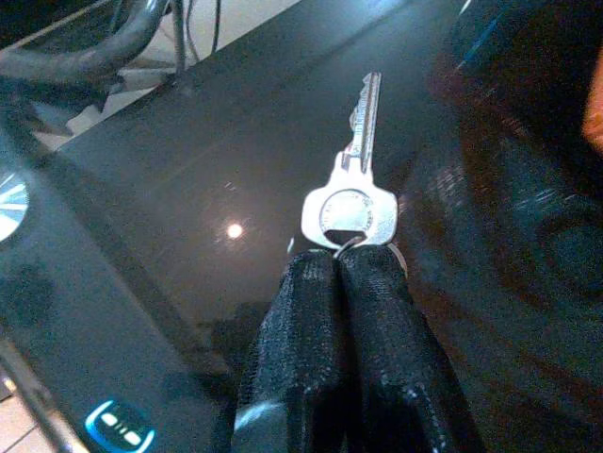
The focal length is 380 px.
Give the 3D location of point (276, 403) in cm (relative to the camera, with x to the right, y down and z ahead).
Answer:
(-0.3, 2.7, 5.5)

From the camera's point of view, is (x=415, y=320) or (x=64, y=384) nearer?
(x=415, y=320)

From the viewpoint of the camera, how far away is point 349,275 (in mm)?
82

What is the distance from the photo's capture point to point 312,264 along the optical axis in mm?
84

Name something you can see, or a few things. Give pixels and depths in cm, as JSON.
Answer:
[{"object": "small silver key", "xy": [353, 189], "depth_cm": 11.5}]

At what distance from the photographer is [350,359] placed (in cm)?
6.4

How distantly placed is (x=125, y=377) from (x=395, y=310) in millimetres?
98

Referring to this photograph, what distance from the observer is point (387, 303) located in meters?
0.070

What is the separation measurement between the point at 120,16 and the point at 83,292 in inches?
12.53

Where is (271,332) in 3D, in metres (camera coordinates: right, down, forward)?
(-0.005, 0.020, 0.066)

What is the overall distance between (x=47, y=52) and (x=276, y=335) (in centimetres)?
36.9

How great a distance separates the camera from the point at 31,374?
122 mm

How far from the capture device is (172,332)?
13.5 centimetres

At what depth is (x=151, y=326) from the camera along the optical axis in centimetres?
12.8

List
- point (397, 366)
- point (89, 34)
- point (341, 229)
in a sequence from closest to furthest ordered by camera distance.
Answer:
point (397, 366)
point (341, 229)
point (89, 34)

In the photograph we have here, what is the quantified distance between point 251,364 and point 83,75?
1.096 ft

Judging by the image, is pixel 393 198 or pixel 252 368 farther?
pixel 393 198

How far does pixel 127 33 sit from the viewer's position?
319 mm
